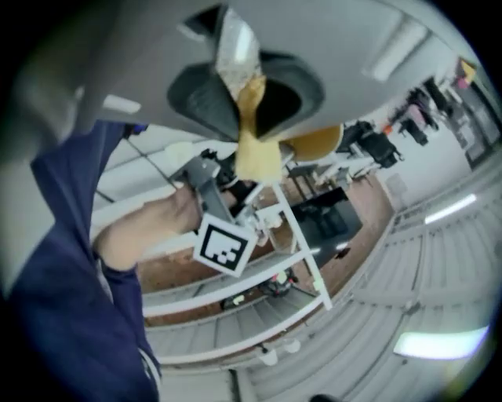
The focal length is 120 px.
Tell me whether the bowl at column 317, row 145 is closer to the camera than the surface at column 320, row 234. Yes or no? Yes
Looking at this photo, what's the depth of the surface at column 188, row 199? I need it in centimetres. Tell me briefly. I'd estimate 15.5 centimeters.
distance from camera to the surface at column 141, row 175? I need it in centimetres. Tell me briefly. 99.1 centimeters.
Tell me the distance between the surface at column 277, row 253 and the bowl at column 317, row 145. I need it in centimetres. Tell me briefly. Close to 132.0 centimeters.
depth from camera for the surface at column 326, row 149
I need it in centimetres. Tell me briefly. Estimated at 11.4 centimeters.
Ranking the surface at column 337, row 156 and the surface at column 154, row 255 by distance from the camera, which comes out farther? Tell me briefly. The surface at column 337, row 156 sits farther back.
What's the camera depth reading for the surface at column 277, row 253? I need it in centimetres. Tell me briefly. Maybe 124.0 centimeters.
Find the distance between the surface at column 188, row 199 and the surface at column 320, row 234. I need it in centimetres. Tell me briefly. It's about 129.4 centimeters.
